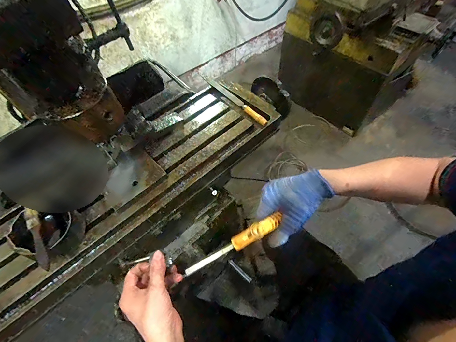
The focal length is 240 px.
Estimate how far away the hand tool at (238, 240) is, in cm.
34.7
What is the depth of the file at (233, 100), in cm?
67.3
